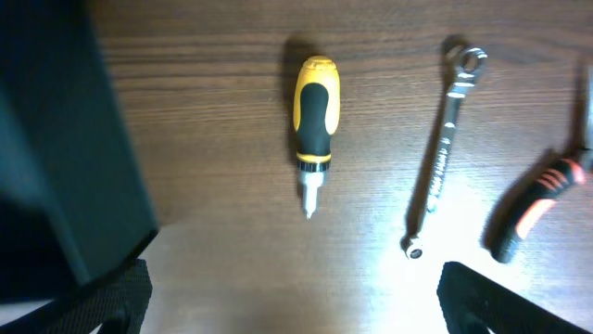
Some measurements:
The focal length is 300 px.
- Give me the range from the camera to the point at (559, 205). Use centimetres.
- approximately 23.9 centimeters
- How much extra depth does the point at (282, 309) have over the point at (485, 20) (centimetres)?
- approximately 8.0 centimeters
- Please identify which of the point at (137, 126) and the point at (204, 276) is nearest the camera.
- the point at (137, 126)
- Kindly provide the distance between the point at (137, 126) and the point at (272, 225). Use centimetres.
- approximately 13.1 centimeters
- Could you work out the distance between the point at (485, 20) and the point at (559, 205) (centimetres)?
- approximately 15.9 centimeters
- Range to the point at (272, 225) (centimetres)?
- approximately 25.1 centimeters
